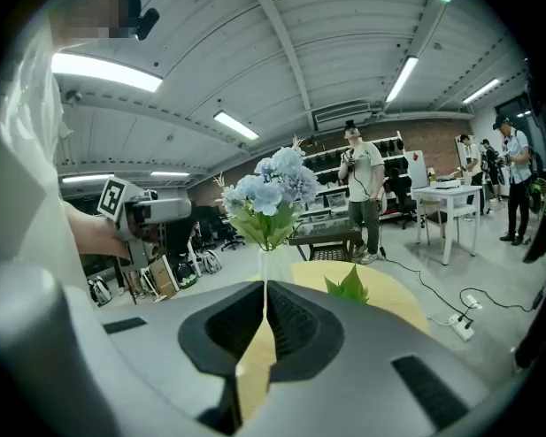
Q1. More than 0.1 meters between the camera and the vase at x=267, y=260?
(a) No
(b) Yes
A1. (b)

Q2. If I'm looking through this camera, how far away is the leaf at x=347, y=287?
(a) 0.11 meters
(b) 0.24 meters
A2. (b)

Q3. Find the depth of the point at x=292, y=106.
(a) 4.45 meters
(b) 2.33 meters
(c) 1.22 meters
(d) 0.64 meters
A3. (b)

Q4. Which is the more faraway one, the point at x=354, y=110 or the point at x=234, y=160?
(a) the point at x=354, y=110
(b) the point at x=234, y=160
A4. (b)

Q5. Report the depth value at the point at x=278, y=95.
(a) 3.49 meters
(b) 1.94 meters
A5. (b)

